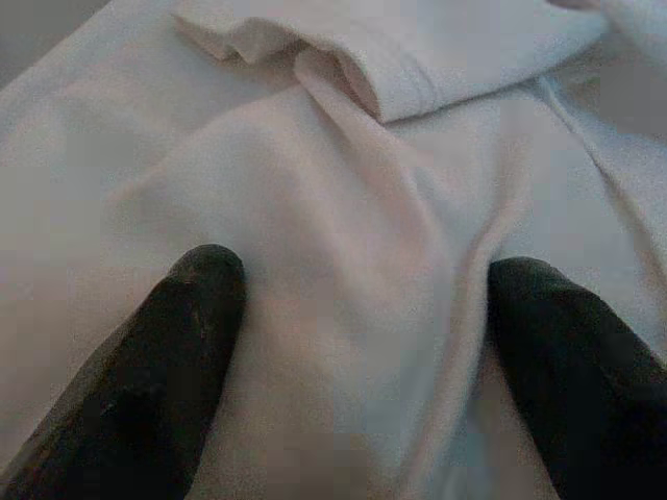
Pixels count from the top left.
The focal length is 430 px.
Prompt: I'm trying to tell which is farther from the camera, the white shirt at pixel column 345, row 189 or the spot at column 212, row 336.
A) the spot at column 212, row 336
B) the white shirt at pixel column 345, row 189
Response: B

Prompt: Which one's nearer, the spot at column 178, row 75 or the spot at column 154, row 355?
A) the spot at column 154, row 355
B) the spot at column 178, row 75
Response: A

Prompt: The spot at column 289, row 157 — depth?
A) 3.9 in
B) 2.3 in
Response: A

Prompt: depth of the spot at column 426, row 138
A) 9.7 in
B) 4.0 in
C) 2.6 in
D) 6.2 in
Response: B

